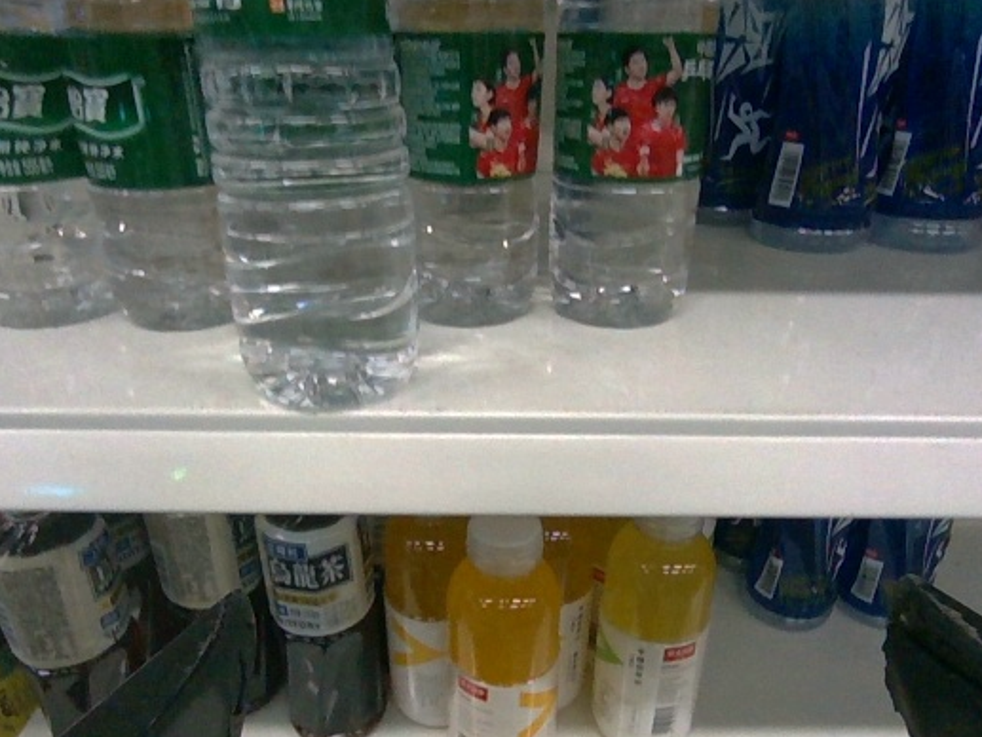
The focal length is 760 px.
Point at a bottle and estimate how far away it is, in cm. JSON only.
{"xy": [506, 593], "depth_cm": 39.7}
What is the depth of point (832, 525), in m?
0.558
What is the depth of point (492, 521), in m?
0.391
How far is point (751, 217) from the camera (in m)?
0.496
